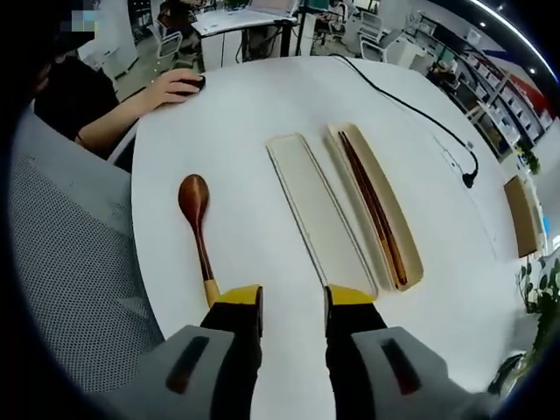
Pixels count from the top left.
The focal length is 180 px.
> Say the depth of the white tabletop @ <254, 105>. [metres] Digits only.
0.29
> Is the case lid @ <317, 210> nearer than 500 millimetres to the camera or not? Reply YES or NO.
YES.
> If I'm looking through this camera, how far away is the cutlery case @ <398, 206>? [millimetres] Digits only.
201
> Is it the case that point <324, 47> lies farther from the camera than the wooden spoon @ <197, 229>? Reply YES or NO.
YES.
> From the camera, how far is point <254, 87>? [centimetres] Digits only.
32
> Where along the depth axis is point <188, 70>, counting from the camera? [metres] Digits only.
0.27
